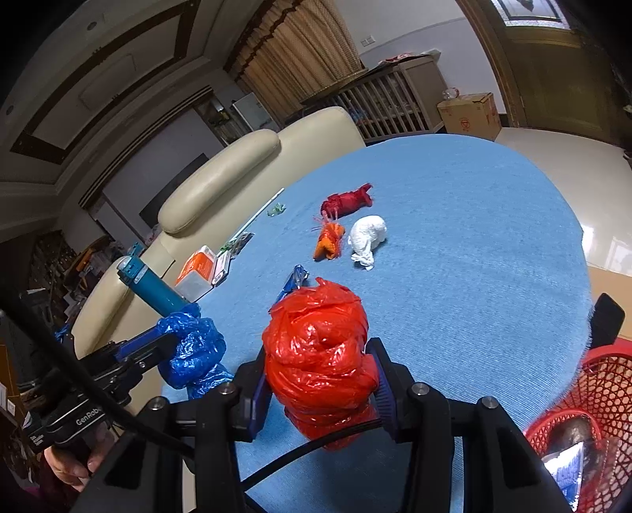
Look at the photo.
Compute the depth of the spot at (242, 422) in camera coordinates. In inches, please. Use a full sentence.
The camera sees the spot at (242, 422) at a depth of 2.6 inches.
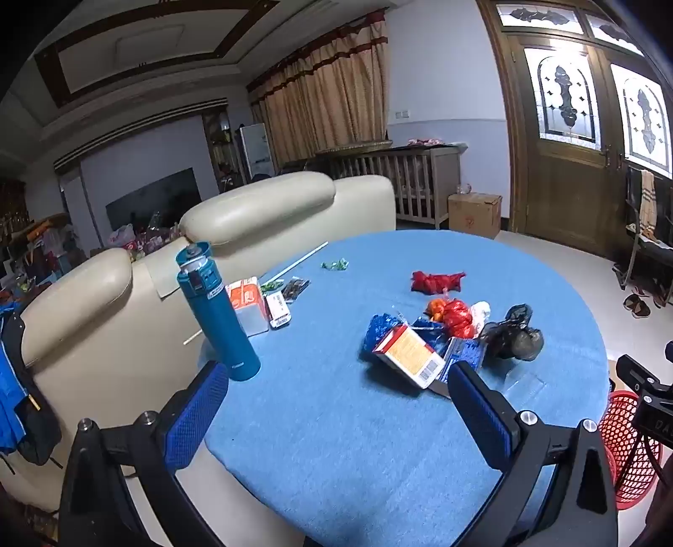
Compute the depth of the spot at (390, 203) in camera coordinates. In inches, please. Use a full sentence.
The camera sees the spot at (390, 203) at a depth of 43.1 inches.
